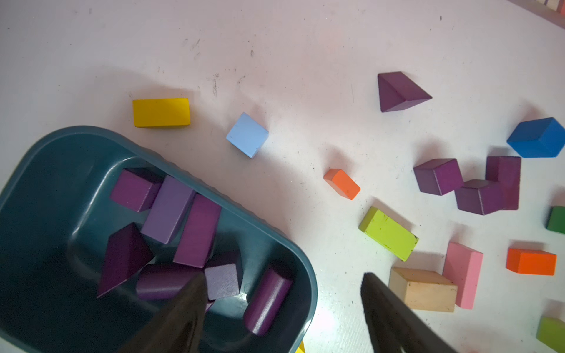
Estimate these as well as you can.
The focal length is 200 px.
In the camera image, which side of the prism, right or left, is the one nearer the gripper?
left

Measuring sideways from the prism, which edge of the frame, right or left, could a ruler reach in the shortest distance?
right

